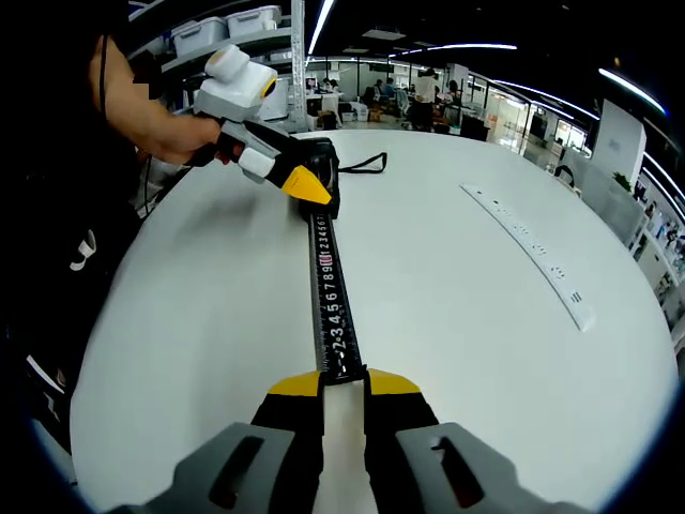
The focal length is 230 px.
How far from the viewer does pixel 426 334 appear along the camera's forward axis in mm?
152

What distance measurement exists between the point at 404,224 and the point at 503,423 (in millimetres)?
220

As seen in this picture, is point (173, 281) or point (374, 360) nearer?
point (374, 360)

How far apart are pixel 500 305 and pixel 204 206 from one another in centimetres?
40.0

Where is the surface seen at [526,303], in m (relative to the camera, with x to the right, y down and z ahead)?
(0.173, 0.038, 0.165)

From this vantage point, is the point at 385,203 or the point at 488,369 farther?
the point at 385,203

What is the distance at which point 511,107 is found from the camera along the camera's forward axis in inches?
132.20

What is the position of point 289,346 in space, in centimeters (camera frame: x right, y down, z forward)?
(-3.9, 5.7, 14.6)

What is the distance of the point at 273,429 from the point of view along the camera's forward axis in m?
0.06

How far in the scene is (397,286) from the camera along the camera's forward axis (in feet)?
0.60

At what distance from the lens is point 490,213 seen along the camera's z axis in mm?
277

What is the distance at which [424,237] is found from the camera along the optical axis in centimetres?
23.2

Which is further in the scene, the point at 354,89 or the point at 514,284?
the point at 354,89

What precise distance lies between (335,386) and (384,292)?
8.4 centimetres

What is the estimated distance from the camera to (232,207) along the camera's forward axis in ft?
0.93

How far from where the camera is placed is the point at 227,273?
0.19m

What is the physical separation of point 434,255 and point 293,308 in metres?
0.14

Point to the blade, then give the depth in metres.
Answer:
(329, 289), 0.165 metres
